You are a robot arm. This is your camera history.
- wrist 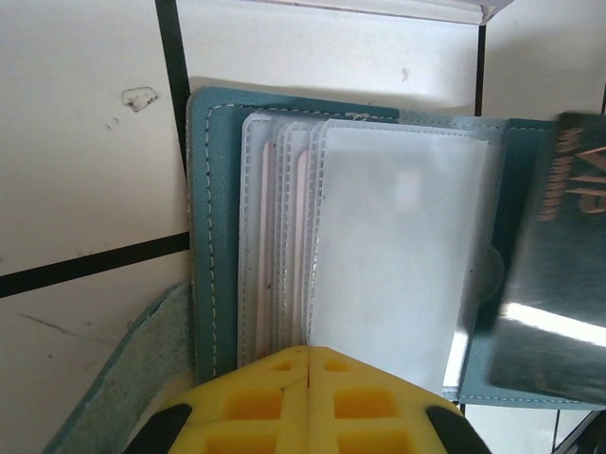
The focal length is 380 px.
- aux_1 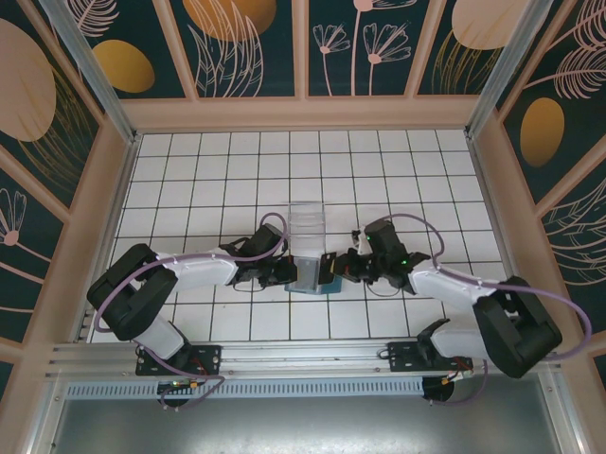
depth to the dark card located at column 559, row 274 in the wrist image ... 106 mm.
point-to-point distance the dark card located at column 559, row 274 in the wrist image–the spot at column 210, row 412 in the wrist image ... 101 mm.
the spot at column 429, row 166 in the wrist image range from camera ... 92 mm.
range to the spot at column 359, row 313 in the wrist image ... 97 mm.
